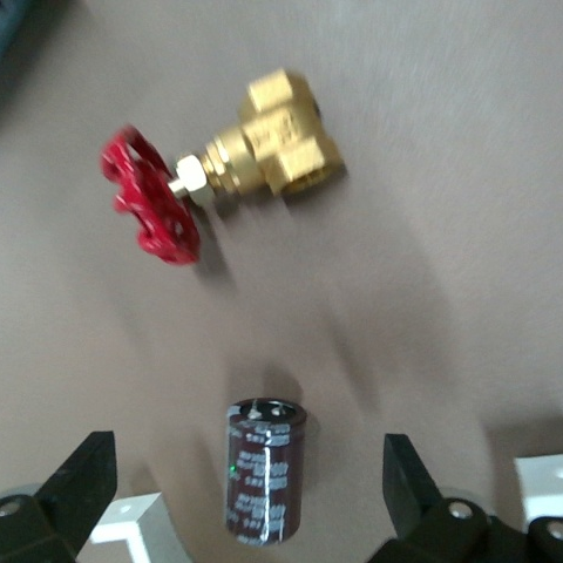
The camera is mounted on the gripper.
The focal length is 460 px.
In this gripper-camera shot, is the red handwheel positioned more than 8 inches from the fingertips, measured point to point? No.
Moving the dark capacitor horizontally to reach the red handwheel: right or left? left
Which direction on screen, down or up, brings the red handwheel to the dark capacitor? down
